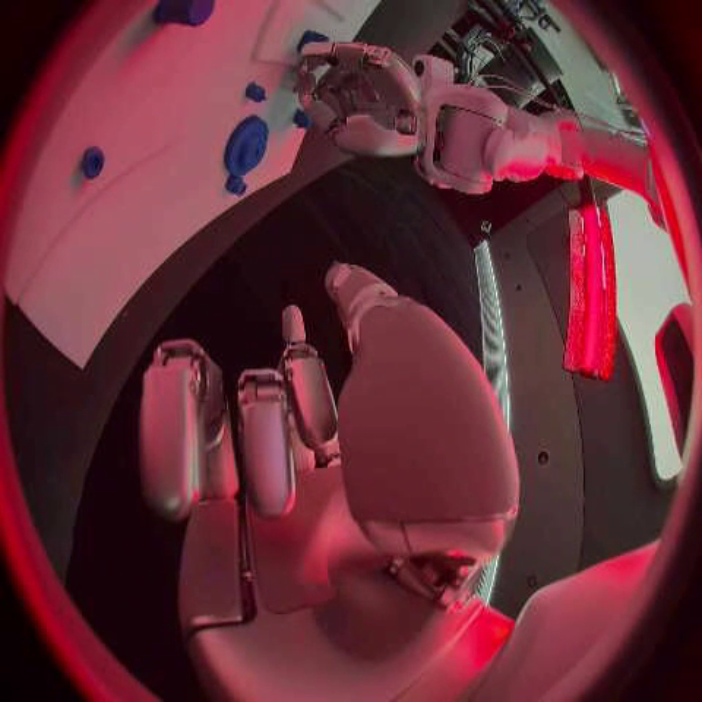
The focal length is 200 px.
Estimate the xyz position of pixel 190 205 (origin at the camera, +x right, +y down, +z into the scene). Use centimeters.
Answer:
(-16.6, -12.6, 14.9)

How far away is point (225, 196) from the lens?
0.196 meters

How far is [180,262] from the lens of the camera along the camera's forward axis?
19.6cm

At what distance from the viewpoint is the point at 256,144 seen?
0.156m

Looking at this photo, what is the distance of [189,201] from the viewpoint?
144 mm

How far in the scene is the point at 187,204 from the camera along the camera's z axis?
0.471 ft

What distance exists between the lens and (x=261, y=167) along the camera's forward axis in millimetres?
221

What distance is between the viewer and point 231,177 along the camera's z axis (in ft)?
0.578

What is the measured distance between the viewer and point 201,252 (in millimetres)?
229

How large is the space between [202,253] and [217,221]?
44 mm

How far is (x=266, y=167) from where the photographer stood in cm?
23.4

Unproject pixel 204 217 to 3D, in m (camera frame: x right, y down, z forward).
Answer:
(-0.173, -0.132, 0.182)

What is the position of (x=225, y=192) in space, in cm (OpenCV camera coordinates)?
(-15.1, -16.2, 19.0)
